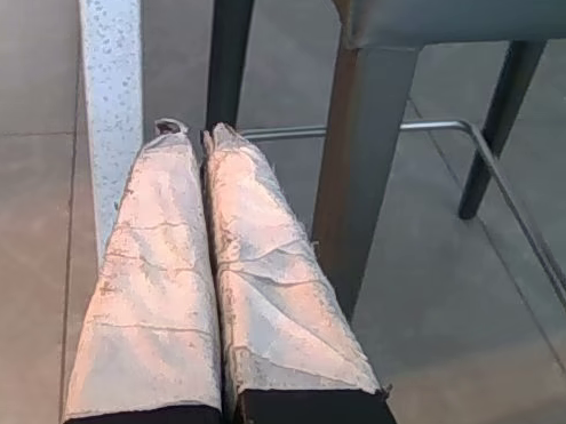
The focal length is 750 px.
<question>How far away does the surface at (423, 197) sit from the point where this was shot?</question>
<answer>About 1.231 metres.</answer>
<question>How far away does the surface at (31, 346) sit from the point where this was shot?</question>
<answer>About 0.906 metres.</answer>
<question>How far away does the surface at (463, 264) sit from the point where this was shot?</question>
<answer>About 1.129 metres.</answer>
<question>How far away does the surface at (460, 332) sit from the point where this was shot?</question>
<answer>About 1.031 metres.</answer>
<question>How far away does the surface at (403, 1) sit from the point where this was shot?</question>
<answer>About 0.442 metres.</answer>
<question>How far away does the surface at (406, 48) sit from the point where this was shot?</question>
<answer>About 0.465 metres.</answer>
